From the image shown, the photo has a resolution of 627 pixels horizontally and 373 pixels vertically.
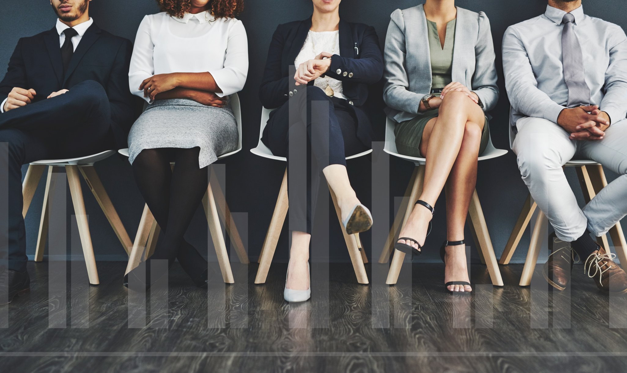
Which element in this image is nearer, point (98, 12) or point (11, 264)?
point (11, 264)

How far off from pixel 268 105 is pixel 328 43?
41 cm

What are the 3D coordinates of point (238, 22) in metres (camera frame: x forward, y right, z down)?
(2.07, -0.35, -0.77)

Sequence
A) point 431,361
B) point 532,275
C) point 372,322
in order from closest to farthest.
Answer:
1. point 431,361
2. point 372,322
3. point 532,275

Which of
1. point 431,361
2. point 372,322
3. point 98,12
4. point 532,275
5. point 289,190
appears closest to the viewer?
point 431,361

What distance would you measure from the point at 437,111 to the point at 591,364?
1.10m

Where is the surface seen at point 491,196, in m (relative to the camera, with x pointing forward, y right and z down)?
(2.24, 0.90, 0.05)

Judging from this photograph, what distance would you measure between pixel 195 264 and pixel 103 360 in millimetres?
651

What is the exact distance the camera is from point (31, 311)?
141 centimetres

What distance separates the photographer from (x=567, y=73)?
1878 mm

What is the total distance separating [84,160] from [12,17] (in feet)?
3.59

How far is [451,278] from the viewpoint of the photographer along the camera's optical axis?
5.38 feet

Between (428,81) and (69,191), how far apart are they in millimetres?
1863

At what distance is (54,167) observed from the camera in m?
2.10

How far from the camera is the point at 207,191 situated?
1773 mm

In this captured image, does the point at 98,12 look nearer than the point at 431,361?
No

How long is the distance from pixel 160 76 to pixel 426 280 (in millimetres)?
1389

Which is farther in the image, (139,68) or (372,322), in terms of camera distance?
(139,68)

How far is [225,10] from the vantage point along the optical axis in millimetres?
2066

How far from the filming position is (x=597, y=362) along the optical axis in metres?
1.04

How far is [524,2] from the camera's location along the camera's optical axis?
2.23 meters

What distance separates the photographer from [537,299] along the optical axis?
154 centimetres

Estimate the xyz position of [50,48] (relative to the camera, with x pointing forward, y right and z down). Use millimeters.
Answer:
(2018, -1197, -630)
